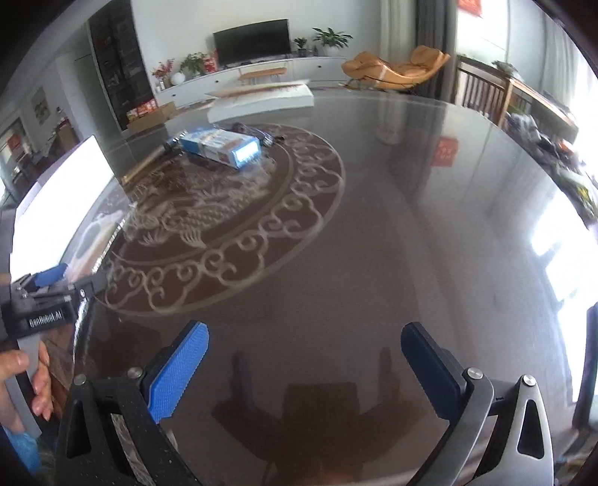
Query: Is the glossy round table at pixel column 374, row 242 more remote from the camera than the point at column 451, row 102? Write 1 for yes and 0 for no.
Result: 0
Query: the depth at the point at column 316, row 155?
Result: 24.5 cm
